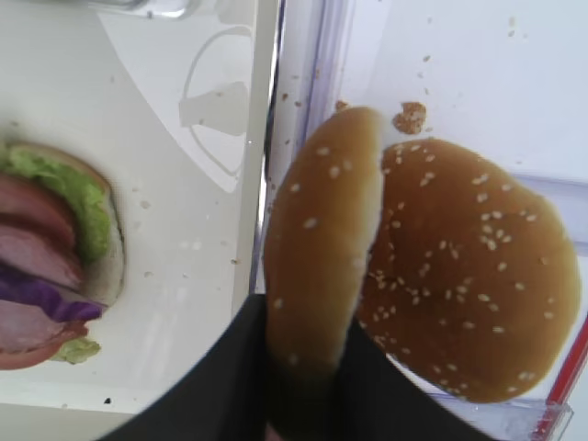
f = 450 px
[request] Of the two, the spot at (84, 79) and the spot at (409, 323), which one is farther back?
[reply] It would be the spot at (84, 79).
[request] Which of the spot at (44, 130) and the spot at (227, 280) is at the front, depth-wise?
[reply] Looks like the spot at (44, 130).
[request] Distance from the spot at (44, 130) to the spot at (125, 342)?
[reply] Close to 115 millimetres.
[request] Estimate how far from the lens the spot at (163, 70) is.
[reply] The camera is 183 millimetres from the spot at (163, 70).
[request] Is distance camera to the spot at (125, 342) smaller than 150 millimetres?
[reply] nope
